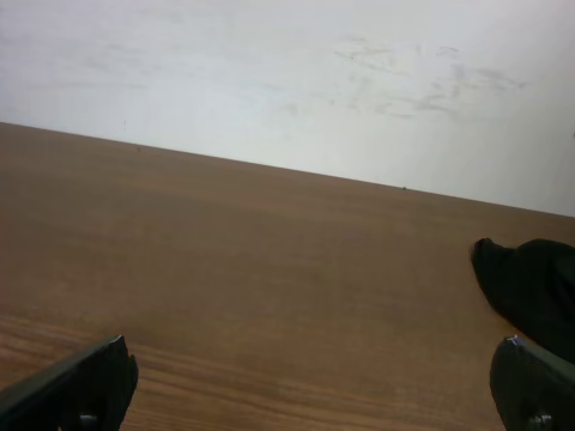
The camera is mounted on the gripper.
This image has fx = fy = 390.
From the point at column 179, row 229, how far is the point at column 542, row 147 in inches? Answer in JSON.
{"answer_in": 20.7}

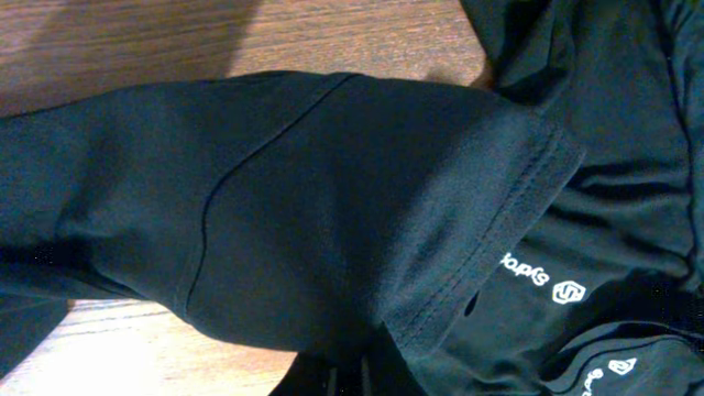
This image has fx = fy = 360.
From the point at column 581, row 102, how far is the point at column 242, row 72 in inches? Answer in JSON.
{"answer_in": 8.4}

